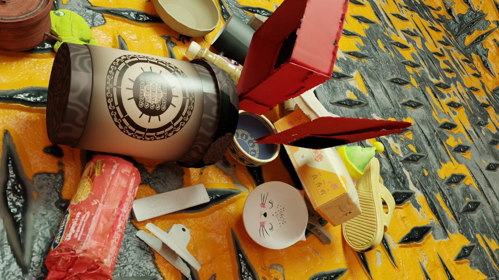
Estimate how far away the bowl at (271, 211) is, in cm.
62.8
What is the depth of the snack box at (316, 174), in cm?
68.8
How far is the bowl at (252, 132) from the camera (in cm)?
68.7
